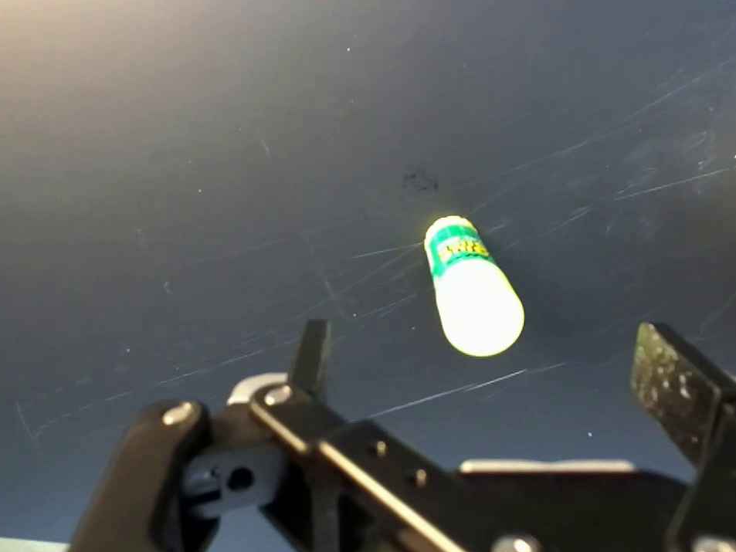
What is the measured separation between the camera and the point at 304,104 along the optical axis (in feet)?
0.974

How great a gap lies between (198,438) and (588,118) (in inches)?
10.38

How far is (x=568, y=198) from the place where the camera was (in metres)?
0.307

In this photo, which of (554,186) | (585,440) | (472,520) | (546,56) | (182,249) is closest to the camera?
(472,520)

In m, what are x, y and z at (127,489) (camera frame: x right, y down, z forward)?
(-0.038, 0.033, 0.089)

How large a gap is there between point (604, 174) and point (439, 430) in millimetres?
181

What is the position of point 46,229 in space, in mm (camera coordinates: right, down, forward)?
(-181, -26, 325)

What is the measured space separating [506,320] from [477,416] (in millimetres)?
164

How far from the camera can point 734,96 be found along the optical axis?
0.287m

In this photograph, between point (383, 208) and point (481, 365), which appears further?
point (481, 365)

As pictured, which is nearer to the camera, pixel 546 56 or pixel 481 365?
pixel 546 56

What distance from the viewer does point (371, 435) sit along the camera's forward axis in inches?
3.76

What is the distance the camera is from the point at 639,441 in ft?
1.165

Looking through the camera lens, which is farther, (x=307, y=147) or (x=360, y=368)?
(x=360, y=368)

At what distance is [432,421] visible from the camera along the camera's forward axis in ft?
1.166

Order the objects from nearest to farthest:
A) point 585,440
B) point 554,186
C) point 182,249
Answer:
point 554,186
point 182,249
point 585,440

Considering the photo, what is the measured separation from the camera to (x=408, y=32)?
284 millimetres

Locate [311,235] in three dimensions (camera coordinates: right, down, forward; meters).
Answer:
(-0.032, -0.023, 0.319)

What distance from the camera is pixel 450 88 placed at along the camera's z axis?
291mm

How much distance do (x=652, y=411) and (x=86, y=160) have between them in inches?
11.69

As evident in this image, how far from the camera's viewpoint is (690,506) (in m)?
0.075

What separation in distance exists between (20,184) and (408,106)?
0.217 m

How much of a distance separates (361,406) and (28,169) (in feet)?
0.764
